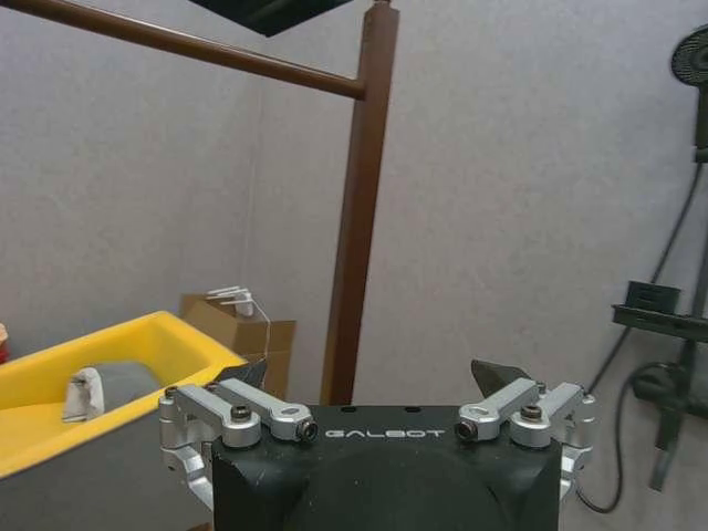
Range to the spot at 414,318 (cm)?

around 150 cm

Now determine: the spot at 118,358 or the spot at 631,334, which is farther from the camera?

the spot at 118,358

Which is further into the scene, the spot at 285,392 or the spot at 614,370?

the spot at 285,392

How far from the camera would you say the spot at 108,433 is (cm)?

around 118 cm

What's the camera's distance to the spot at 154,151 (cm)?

around 201 cm

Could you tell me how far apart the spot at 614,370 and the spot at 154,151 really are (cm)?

around 199 cm

